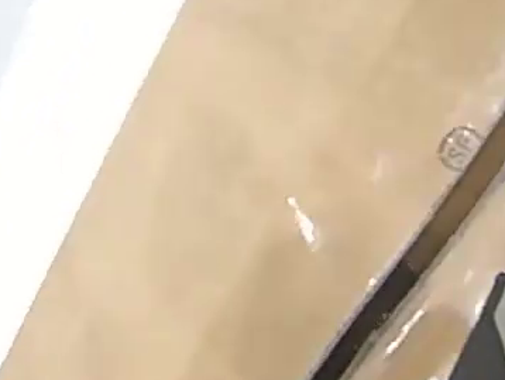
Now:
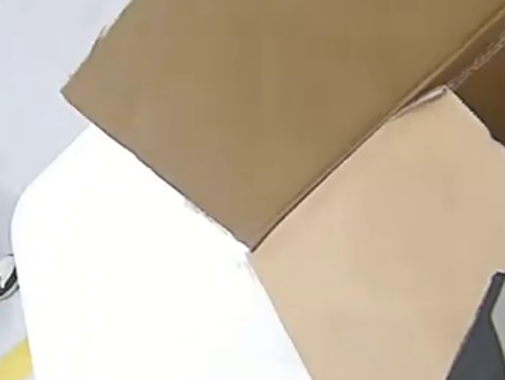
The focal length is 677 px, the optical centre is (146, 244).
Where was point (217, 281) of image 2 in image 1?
out of view
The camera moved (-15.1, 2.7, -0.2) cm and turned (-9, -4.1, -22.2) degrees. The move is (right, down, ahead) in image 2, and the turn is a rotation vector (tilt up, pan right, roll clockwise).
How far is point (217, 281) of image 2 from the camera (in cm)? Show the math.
Same point in image 1: out of view, so can't triangulate
Depth ≈ 55.4 cm
